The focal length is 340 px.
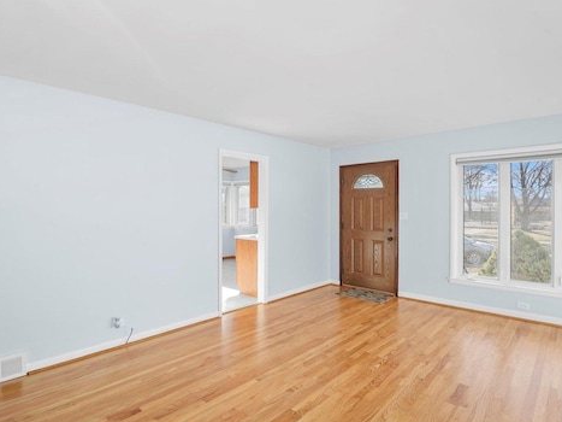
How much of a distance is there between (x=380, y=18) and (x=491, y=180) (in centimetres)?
356

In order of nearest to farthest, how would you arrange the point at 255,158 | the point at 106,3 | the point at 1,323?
the point at 106,3
the point at 1,323
the point at 255,158

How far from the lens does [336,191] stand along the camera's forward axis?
20.0 ft

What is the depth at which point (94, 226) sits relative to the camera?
126 inches

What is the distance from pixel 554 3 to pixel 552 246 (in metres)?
3.33

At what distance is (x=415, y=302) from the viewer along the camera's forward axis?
16.7ft

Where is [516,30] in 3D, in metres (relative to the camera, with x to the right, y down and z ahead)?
(1.42, -1.09, 2.15)

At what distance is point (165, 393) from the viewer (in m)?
2.55

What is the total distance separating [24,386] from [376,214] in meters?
4.85

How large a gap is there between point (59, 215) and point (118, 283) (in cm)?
87

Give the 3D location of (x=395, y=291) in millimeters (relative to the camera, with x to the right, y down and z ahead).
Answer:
(1760, 1242, 5433)

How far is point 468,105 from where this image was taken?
12.1 ft

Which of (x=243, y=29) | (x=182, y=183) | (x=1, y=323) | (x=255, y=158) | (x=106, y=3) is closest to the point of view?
(x=106, y=3)

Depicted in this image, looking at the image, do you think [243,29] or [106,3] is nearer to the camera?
[106,3]

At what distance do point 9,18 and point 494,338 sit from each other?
15.9ft

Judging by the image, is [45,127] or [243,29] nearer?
[243,29]

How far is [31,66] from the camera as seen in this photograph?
2.51 metres

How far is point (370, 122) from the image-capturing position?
4.32 metres

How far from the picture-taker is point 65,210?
3.01 meters

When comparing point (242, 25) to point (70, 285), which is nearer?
point (242, 25)

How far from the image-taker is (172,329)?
150 inches

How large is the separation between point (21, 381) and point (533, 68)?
186 inches

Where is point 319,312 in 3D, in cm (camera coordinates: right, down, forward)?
(49, 134, 455)
